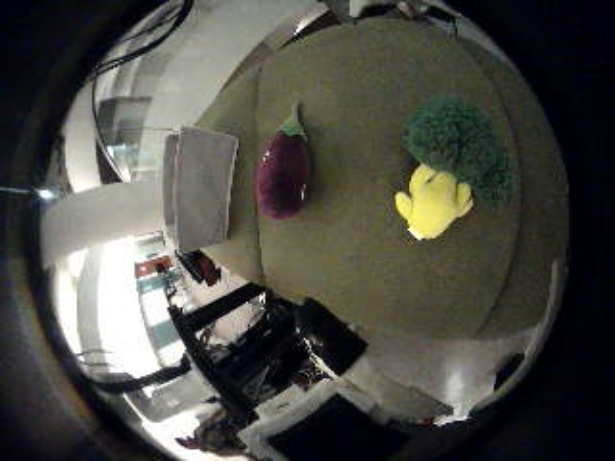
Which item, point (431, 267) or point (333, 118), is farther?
point (333, 118)

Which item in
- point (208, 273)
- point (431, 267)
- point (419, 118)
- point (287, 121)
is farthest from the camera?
point (208, 273)

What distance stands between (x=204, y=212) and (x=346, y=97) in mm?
426

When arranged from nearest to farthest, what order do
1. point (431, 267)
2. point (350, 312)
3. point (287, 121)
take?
point (431, 267), point (287, 121), point (350, 312)

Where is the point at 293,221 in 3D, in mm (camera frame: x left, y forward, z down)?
(28, 304, -11)

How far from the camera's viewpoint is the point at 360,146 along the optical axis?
8.12 inches

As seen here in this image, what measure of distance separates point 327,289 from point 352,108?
34.9cm

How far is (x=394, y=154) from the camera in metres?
0.18

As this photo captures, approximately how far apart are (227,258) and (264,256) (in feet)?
0.76

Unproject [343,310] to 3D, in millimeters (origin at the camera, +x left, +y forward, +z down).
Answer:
(-79, 279, 179)

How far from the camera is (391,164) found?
0.19 meters

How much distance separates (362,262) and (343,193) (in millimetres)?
125

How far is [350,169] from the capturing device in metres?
0.22

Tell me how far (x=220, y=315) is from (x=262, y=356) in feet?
0.79

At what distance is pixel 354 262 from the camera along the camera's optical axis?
9.79 inches

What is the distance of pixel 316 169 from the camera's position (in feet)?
0.83

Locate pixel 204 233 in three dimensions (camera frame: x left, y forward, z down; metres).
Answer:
(0.297, 0.369, 0.019)

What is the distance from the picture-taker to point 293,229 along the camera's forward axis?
308mm

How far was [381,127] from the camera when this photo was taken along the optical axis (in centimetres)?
18.1

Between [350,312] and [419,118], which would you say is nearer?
[419,118]

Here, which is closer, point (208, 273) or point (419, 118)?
point (419, 118)

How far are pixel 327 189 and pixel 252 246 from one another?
273 mm

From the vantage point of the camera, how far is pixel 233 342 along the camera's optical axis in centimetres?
46.4
